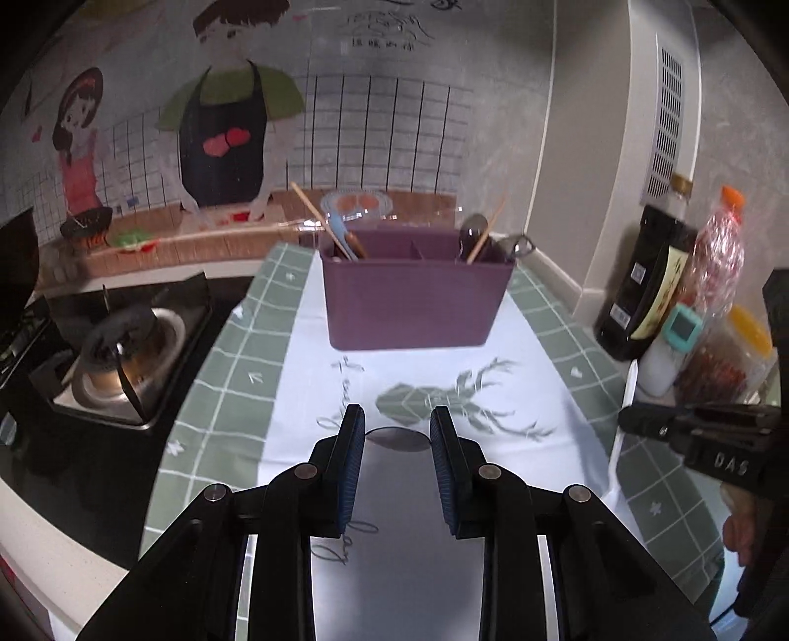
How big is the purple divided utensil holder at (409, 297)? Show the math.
Real size ~ 18.0 cm
Opposite edges: (325, 290), (507, 284)
Size in pixels = sqrt((507 - 325)**2 + (290 - 284)**2) = 182 px
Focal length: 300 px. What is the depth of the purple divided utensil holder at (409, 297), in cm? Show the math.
Depth = focal length * real size / size in pixels = 300 * 18.0 / 182 = 29.7 cm
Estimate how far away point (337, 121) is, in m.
0.375
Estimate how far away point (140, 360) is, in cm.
23.6
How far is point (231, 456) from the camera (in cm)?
19.2
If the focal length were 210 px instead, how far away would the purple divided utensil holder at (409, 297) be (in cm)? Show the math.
Depth = focal length * real size / size in pixels = 210 * 18.0 / 182 = 20.8 cm
